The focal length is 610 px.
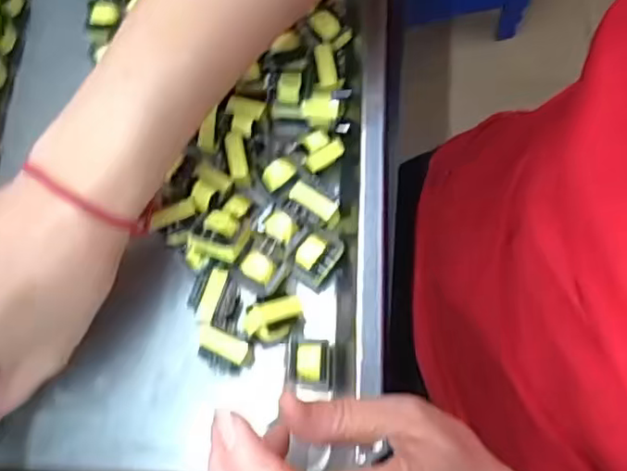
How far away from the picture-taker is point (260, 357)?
1.004 ft

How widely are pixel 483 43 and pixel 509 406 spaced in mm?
920

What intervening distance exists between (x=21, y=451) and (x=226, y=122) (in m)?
0.190

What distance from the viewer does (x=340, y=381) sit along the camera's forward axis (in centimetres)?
30.2

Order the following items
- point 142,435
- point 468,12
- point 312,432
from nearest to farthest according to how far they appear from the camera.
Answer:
point 312,432 → point 142,435 → point 468,12

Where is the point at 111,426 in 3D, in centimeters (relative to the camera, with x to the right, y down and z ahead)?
(-9.7, 9.2, 28.9)

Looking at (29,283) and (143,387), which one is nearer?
(29,283)

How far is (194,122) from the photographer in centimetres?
27.1

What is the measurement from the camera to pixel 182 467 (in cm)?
27.8

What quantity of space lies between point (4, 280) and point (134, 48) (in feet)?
0.345

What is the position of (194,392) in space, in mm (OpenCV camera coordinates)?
(-59, 77, 295)

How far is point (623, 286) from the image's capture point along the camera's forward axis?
0.938 feet

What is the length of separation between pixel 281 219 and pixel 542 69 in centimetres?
102.2

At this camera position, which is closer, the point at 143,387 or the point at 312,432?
the point at 312,432

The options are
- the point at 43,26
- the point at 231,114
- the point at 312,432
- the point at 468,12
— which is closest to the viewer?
the point at 312,432

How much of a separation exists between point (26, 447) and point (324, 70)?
0.245 m

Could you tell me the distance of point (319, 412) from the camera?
0.232m

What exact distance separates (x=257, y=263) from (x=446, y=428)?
0.381 feet

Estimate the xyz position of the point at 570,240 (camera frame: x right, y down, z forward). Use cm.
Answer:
(13.4, 0.3, 31.5)

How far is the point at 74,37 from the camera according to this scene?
0.407 metres

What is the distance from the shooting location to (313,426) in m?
0.228

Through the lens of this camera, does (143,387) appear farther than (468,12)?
No

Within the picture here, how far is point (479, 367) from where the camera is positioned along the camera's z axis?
0.385m
